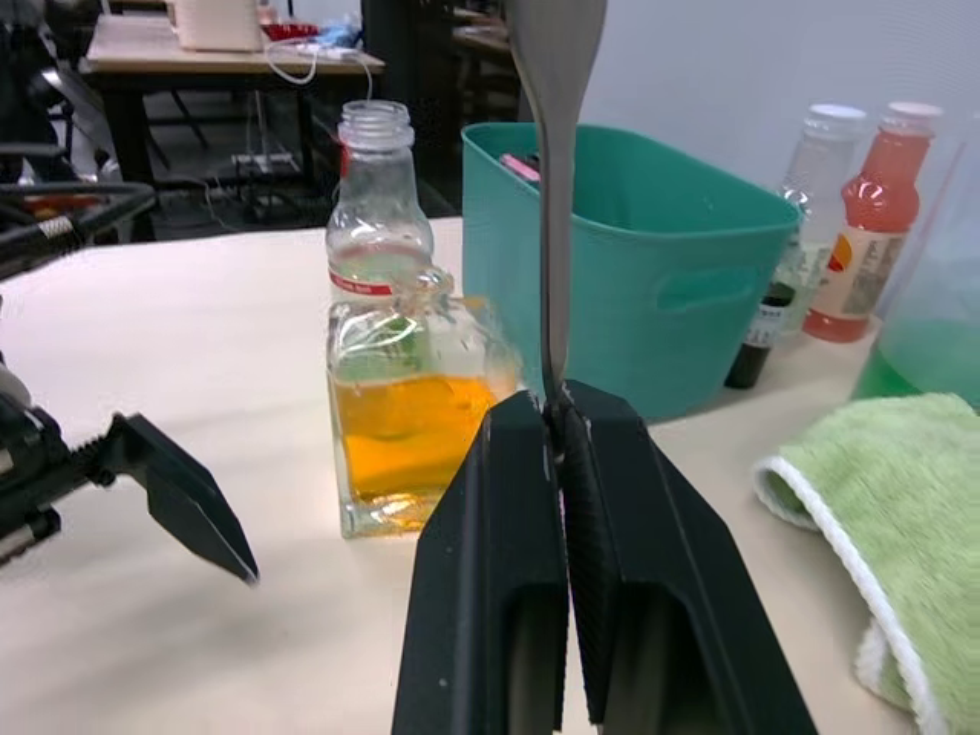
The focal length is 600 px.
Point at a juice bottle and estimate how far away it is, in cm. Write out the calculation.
Position in the image: (879, 195)
Endpoints: (839, 342), (908, 103)
Apparent size = √((908 − 839)² + (342 − 103)²) = 249 px
Real size ≈ 19.8 cm
Depth = focal length × real size ÷ apparent size = 600 × 19.8 ÷ 249 = 47.7 cm
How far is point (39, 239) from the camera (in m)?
0.185
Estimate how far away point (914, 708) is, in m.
0.238
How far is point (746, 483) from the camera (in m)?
0.378
